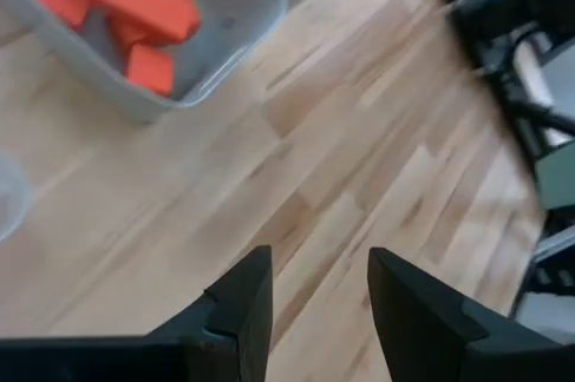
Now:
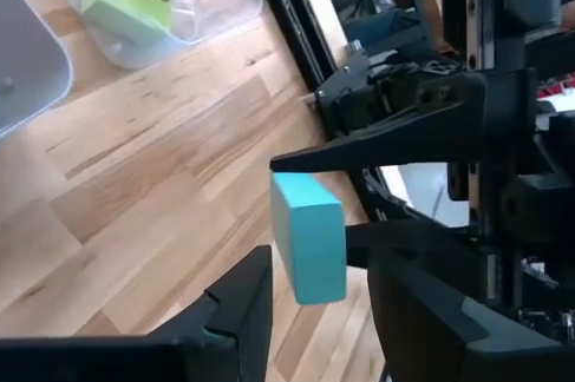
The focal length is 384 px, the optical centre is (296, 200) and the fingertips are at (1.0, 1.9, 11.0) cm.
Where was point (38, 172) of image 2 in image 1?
[249, 86]
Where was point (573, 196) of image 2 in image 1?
out of view
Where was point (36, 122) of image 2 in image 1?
[258, 46]
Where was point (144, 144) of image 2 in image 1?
[316, 61]
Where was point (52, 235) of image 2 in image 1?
[262, 131]
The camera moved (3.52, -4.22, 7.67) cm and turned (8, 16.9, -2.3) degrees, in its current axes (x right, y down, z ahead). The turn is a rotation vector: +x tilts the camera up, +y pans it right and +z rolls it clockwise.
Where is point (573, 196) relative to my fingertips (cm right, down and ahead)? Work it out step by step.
In image 1: out of view, so can't triangulate
Depth ~ 13.5 cm
Right of the camera ~ 9.9 cm
Down from the camera ~ -0.1 cm
Offset = (right, down, depth) - fingertips = (9.9, -0.1, 13.5) - (1.0, 1.9, 11.0) = (8.9, -2.0, 2.5) cm
Is that point where the fingertips would close? no
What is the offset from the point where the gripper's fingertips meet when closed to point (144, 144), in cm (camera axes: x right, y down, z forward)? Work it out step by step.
In image 1: (316, 61)
Lens distortion: small
With the camera's turn undone = (316, 61) rotated by (-8, -16.9, 2.3) degrees = (207, 115)
Disparity in x = 207 - 144 = 63 px
Pixels from centre = 207 - 296 = -89 px
Depth = (focal length * move right - pixels from centre * move ahead) / disparity = (384 * 3.52 - (-89) * 7.67) / 63 = (1351.68 - (-682.63)) / 63 = 2034.31 / 63 = 32.3 cm
Right of the camera = (x - centre x) * depth / focal length = (144 - 296) * 32.3 / 384 = -12.8 cm
Down from the camera = (y - centre y) * depth / focal length = (144 - 200) * 32.3 / 384 = -4.7 cm
Offset = (right, down, depth) - fingertips = (-12.8, -4.7, 32.3) - (1.0, 1.9, 11.0) = (-13.8, -6.6, 21.3) cm
Is that point where the fingertips would close? no
